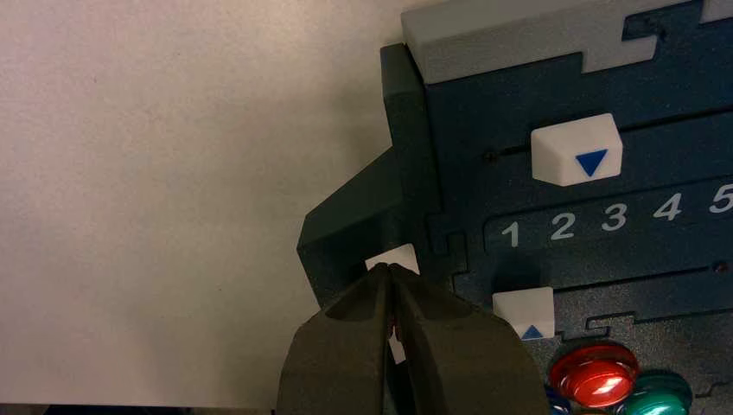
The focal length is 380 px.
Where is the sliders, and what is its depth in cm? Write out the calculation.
Location: (576, 150)
Opposite edges: (569, 121), (582, 183)
Apparent span = sqrt((582 - 569)**2 + (183 - 121)**2) = 63 px
Actual span ~ 1.5 cm
Distance from the camera = focal length * actual span / apparent span = 380 * 1.5 / 63 = 9.0 cm
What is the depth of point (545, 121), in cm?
8.9
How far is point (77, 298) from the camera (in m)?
0.26
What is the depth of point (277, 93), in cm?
18.0
